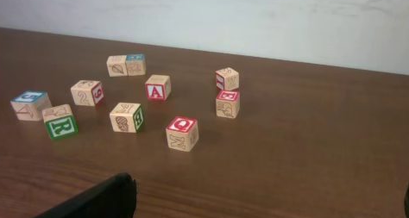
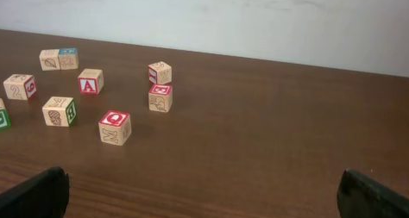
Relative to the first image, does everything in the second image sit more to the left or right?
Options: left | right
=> left
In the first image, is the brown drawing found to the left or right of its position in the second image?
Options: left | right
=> right
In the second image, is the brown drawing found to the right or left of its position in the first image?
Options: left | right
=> left
